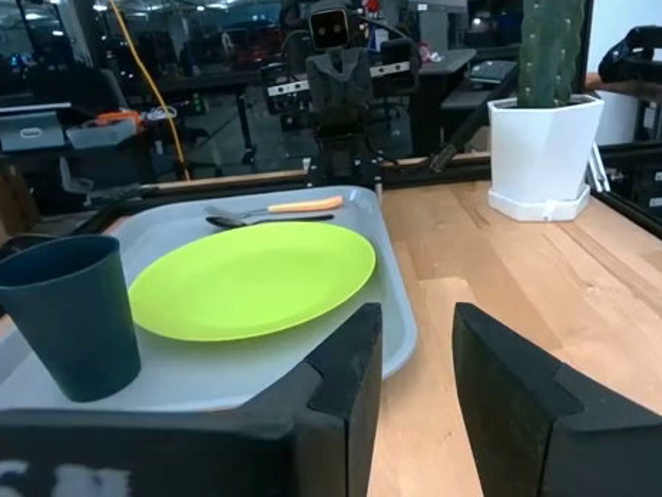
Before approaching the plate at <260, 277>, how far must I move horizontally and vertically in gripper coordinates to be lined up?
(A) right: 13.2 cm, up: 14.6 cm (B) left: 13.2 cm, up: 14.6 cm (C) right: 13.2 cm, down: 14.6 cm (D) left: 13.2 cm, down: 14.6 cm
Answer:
D
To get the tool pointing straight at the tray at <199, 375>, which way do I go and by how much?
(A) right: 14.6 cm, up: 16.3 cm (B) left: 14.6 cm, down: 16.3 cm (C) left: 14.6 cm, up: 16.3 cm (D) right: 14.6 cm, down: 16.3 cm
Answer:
B
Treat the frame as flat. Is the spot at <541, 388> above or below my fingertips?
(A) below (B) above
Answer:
A
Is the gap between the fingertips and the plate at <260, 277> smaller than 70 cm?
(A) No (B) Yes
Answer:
B
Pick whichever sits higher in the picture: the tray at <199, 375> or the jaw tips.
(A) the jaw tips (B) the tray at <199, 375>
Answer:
A
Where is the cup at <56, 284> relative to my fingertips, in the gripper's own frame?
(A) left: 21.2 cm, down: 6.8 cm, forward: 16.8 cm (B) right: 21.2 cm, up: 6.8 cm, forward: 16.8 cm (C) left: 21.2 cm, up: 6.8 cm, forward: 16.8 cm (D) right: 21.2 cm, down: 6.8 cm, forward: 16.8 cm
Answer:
A
